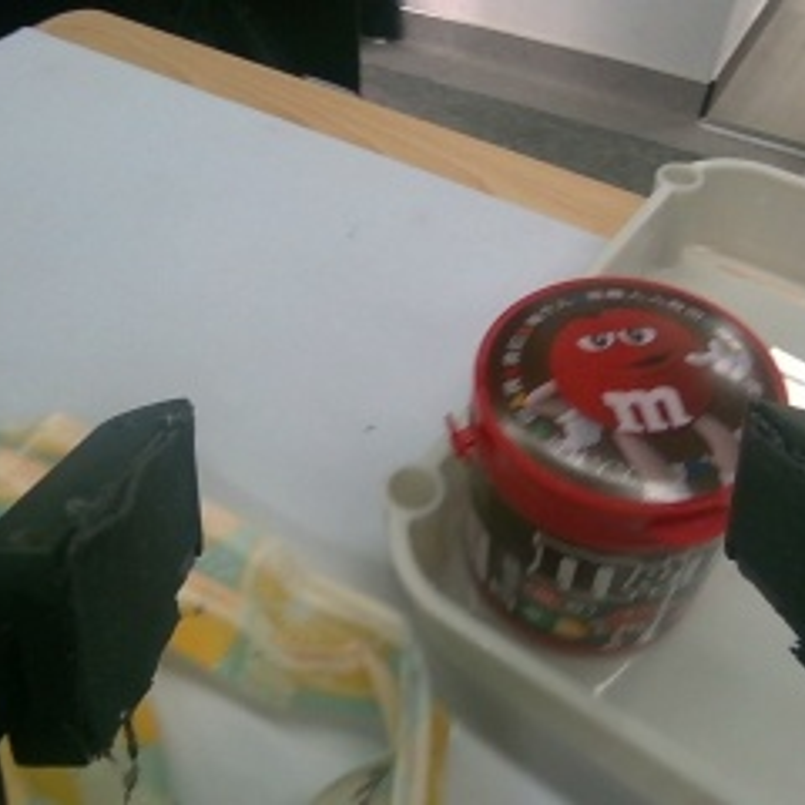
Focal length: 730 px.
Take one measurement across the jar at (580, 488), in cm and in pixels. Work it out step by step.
Actual size ≈ 9.1 cm
Edges: (516, 630), (670, 291)
Size in the image = √((670 - 516)² + (630 - 291)²) = 372 px
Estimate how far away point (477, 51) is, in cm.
165.9
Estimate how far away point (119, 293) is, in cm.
28.8
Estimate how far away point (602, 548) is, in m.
0.144
